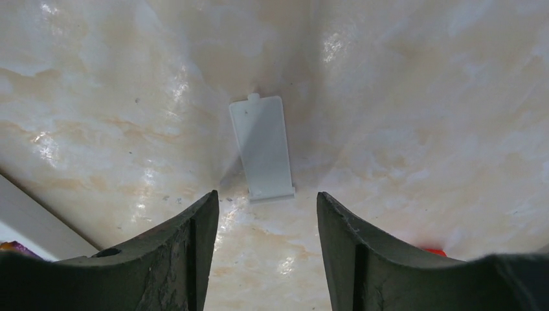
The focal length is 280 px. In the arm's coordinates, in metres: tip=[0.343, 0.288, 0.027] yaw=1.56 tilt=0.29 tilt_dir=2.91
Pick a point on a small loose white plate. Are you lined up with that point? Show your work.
Small loose white plate: pixel (262, 148)
Going straight down, the gripper lands at: (266, 186)
Gap right in the picture: about -0.002 m
Gap up in the picture: about 0.026 m
Picture right, in the arm's axes = (cos(yaw), sin(yaw)) = (cos(1.56), sin(1.56)) = (0.011, 1.000)
Picture up, in the arm's axes = (-sin(yaw), cos(yaw)) = (-1.000, 0.011)
Move = gap right * picture right + gap up * picture up = -0.002 * (0.011, 1.000) + 0.026 * (-1.000, 0.011) = (-0.026, -0.002) m
Goal = tip + move = (0.343, 0.288) + (-0.026, -0.002) = (0.317, 0.286) m
Length of the move = sqrt((-0.026)^2 + (-0.002)^2) = 0.026 m
Lined up (within 0.02 m)? 0.026 >= 0.02, so no
